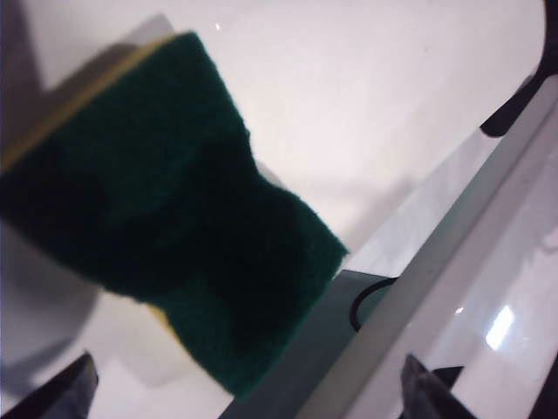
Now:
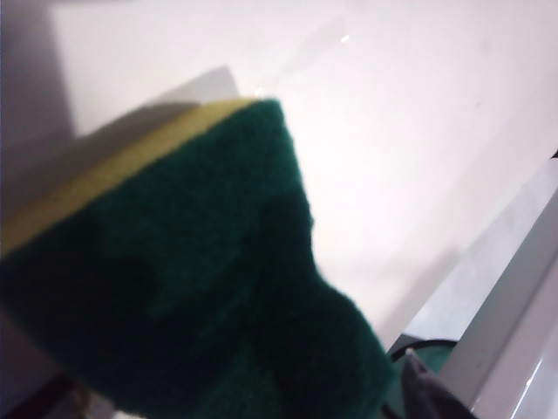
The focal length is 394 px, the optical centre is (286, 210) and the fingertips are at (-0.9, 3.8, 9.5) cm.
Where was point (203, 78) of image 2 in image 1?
[144, 26]
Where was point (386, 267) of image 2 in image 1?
[343, 188]
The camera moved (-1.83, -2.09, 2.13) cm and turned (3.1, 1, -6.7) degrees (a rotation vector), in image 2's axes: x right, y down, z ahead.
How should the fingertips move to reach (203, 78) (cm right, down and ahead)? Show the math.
Same point in image 1: (144, 26)
Lens distortion: small
Without the rotation = (144, 26) rotated by (-3.1, -1, 6.7) degrees = (161, 35)
Disparity in y = 35 - 78 = -43 px
Pixels from centre = 35 - 210 = -175 px
Depth = (focal length · move down - pixels from centre · move ahead) / disparity = (394 · (-2.09) - (-175) · 2.13) / (-43) = (-823.46 - (-372.75)) / (-43) = -450.71 / (-43) = 10.5 cm
Right of the camera = (x - centre x) · depth / focal length = (203 - 286) · 10.5 / 394 = -2.2 cm
Down from the camera = (y - centre y) · depth / focal length = (78 - 210) · 10.5 / 394 = -3.5 cm
From the fingertips = (right, down, depth) - fingertips = (-2.2, -3.5, 10.5) - (-0.9, 3.8, 9.5) = (-1.3, -7.3, 1.0) cm
Between the fingers? no
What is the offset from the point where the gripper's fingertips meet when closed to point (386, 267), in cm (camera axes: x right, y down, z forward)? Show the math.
Same point in image 1: (343, 188)
Lens distortion: small
Without the rotation = (343, 188) rotated by (-3.1, -1, 6.7) degrees = (337, 216)
Disparity in y = 216 - 267 = -51 px
Pixels from centre = 216 - 210 = 6 px
Depth = (focal length · move down - pixels from centre · move ahead) / disparity = (394 · (-2.09) - 6 · 2.13) / (-51) = (-823.46 - 12.78) / (-51) = -836.24 / (-51) = 16.4 cm
Right of the camera = (x - centre x) · depth / focal length = (386 - 286) · 16.4 / 394 = 4.2 cm
Down from the camera = (y - centre y) · depth / focal length = (267 - 210) · 16.4 / 394 = 2.4 cm
From the fingertips = (right, down, depth) - fingertips = (4.2, 2.4, 16.4) - (-0.9, 3.8, 9.5) = (5.1, -1.4, 6.9) cm
Between the fingers? no
